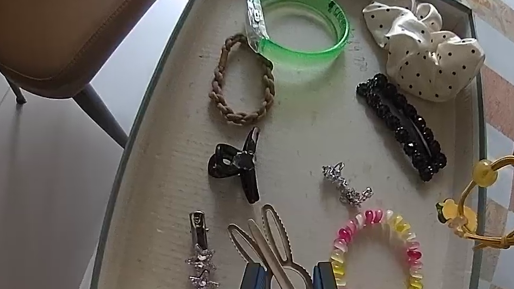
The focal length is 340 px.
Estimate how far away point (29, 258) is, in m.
0.64
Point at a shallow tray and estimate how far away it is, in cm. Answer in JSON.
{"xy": [317, 122], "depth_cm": 21.2}
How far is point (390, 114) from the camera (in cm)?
21.7
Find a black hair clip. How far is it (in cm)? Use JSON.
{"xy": [227, 161], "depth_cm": 18.2}
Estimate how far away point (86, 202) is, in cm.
70.1
